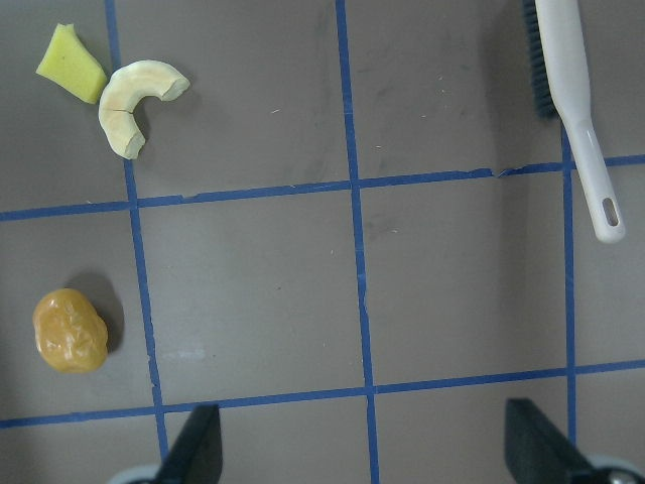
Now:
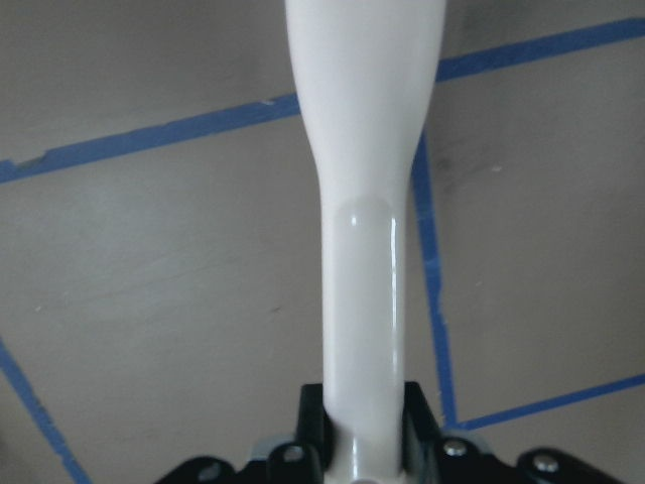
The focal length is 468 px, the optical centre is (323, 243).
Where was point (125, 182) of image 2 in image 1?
[225, 212]
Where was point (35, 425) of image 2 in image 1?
[144, 334]
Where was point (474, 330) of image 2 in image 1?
[384, 321]
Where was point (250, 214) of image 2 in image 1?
[276, 235]
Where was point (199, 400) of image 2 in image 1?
[231, 337]
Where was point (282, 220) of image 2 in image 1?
[290, 241]
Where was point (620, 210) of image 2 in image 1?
[461, 263]
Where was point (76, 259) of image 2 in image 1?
[193, 244]
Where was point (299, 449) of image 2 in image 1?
on the gripper
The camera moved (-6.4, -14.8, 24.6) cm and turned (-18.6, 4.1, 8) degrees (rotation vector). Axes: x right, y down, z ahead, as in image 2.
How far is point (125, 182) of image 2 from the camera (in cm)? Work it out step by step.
In image 1: (225, 212)
Lens distortion: small
Corrected for the turn = (225, 212) rotated by (18.6, -4.1, -8) degrees = (166, 67)
Shift in y = 67 - 182 = -115 px
Pixels from centre = 67 - 243 = -176 px
Depth = (focal length · move down - pixels from centre · move ahead) / shift = (468 · (-14.8) - (-176) · 24.6) / (-115) = (-6926.4 - (-4329.6)) / (-115) = -2596.8 / (-115) = 22.6 cm
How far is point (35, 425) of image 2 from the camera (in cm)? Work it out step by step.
In image 1: (144, 334)
Lens distortion: small
Corrected for the turn = (144, 334) rotated by (18.6, -4.1, -8) degrees = (112, 208)
Shift in y = 208 - 425 = -217 px
Pixels from centre = 208 - 243 = -35 px
Depth = (focal length · move down - pixels from centre · move ahead) / shift = (468 · (-14.8) - (-35) · 24.6) / (-217) = (-6926.4 - (-861)) / (-217) = -6065.4 / (-217) = 28.0 cm
